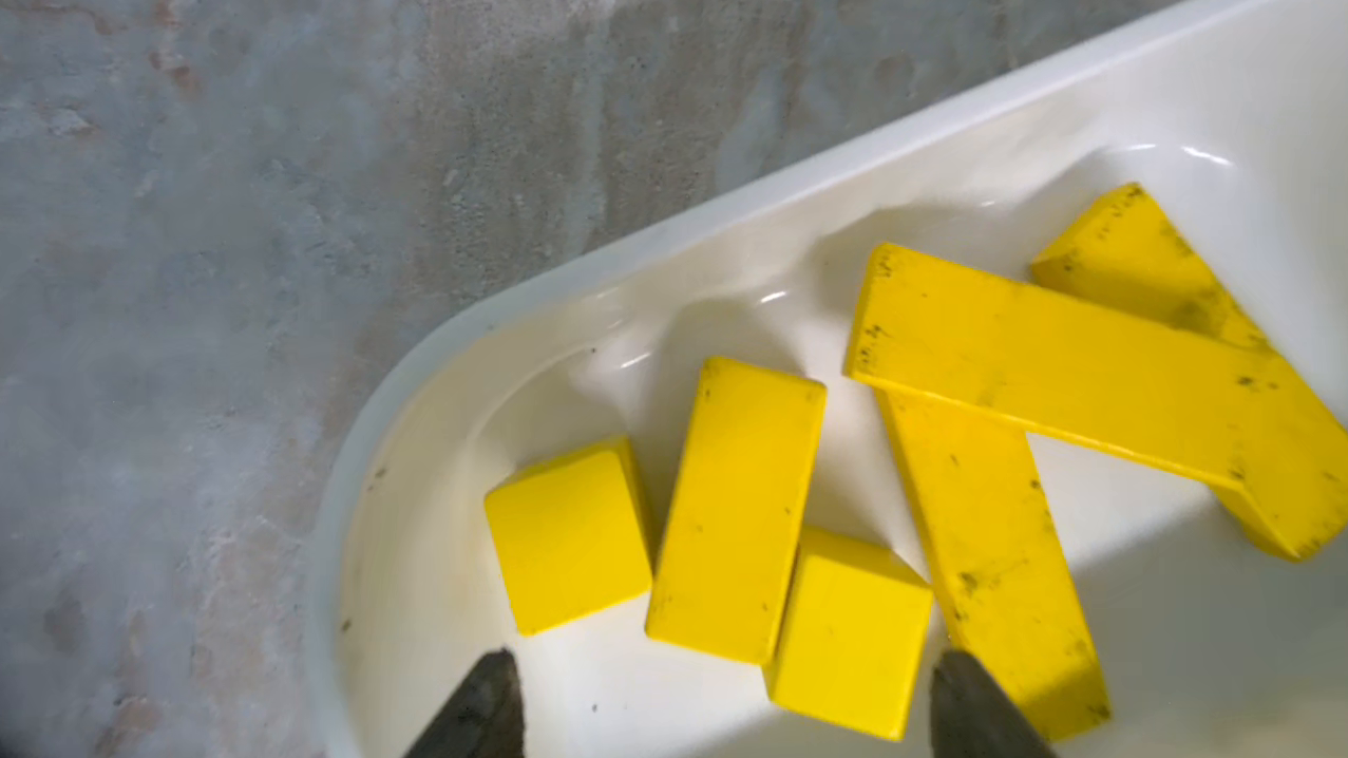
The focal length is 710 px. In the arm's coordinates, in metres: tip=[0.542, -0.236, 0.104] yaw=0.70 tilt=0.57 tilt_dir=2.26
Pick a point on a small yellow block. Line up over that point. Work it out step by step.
Small yellow block: pixel (754, 427)
Where the gripper would land: (722, 554)
Gap right in the picture ≈ 0.007 m
Gap up in the picture ≈ 0.025 m
Picture right, in the arm's axes = (cos(yaw), sin(yaw)) = (cos(0.70), sin(0.70)) = (0.765, 0.644)
Picture up, in the arm's axes = (-sin(yaw), cos(yaw)) = (-0.644, 0.765)
Move = gap right × picture right + gap up × picture up = 0.007 × (0.765, 0.644) + 0.025 × (-0.644, 0.765) = (-0.011, 0.024) m
Goal = tip + move = (0.542, -0.236) + (-0.011, 0.024) = (0.531, -0.212) m
Length of the move = √((-0.011)² + 0.024²) = 0.026 m
Lined up already (within 0.02 m)? 0.026 ≥ 0.02, so no
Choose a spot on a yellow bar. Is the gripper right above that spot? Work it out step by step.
Yellow bar: pixel (1099, 378)
Where the gripper would land: (722, 554)
Gap right in the picture ≈ 0.084 m
Gap up in the picture ≈ 0.036 m
Picture right, in the arm's axes = (cos(yaw), sin(yaw)) = (cos(0.70), sin(0.70)) = (0.765, 0.644)
Picture up, in the arm's axes = (-sin(yaw), cos(yaw)) = (-0.644, 0.765)
Move = gap right × picture right + gap up × picture up = 0.084 × (0.765, 0.644) + 0.036 × (-0.644, 0.765) = (0.041, 0.082) m
Goal = tip + move = (0.542, -0.236) + (0.041, 0.082) = (0.583, -0.154) m
Length of the move = √(0.041² + 0.082²) = 0.092 m
Lined up (within 0.02 m)? 0.092 ≥ 0.02, so no
